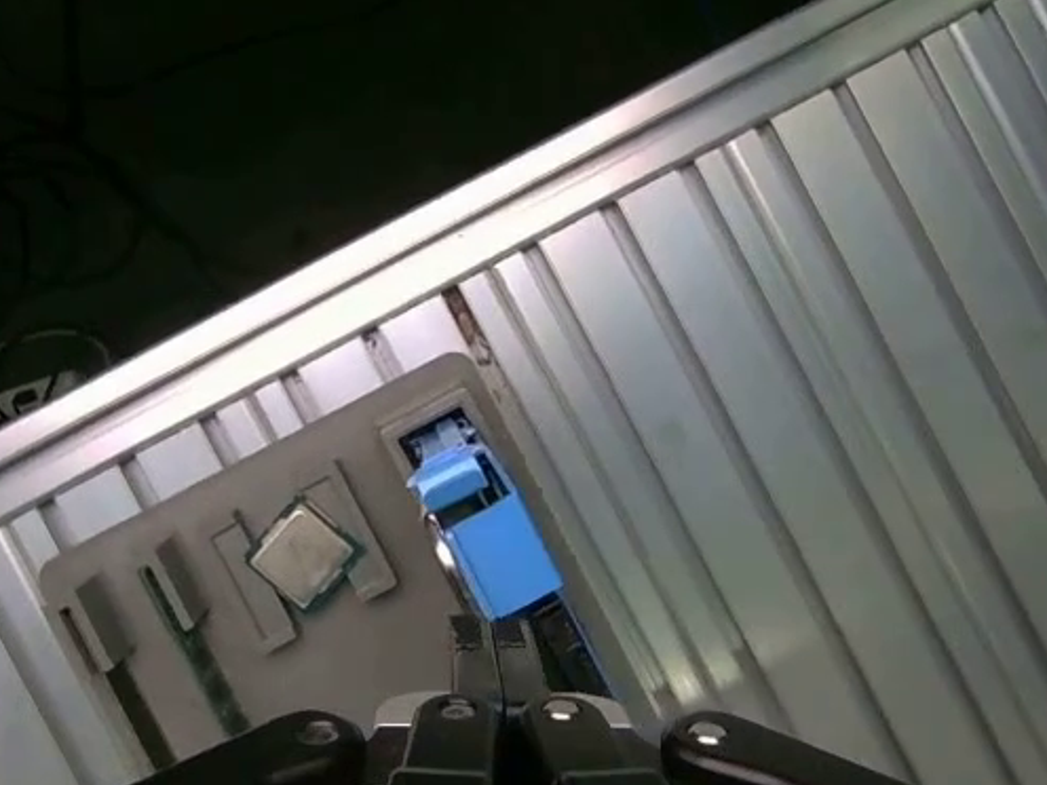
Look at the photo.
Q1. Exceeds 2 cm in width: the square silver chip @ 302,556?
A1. yes

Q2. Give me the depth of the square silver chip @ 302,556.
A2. about 13.5 in

